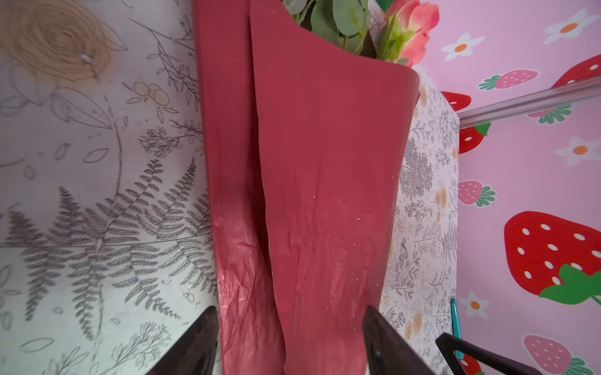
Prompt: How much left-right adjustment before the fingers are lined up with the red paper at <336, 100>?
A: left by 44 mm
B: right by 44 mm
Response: B

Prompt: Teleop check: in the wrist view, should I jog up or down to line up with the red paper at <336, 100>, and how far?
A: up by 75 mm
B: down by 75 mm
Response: A

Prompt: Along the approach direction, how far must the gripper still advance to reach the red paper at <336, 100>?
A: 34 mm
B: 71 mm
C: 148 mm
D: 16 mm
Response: C

